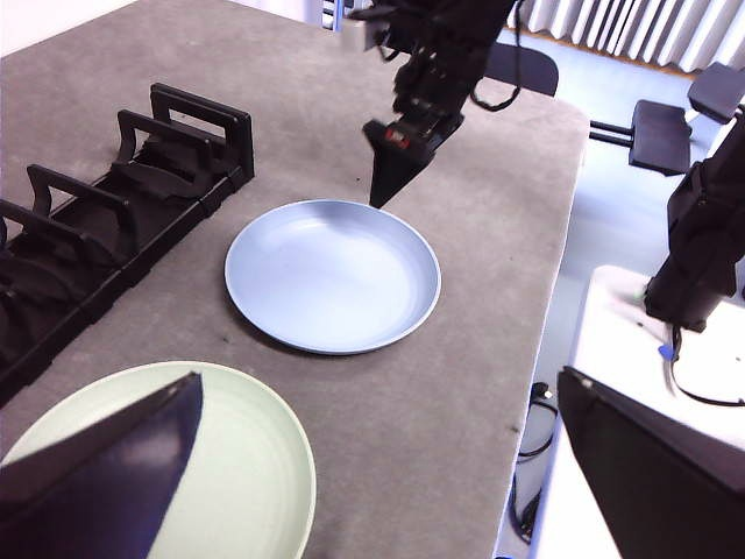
Prompt: What's the along-axis gap between the gripper tips and the blue plate at column 333, row 273, in centimeters? Just the number.
Response: 38

Prompt: From the TCP, which is closer: the white stand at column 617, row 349 or the green plate at column 220, row 467?
Response: green plate

Prompt: gap between jaw tips and the rack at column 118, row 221, in centimeters? Just the number.
Response: 42

Prompt: From the jaws, how far left or right is the blue plate at column 333, row 273, in centimeters?
Response: left 5

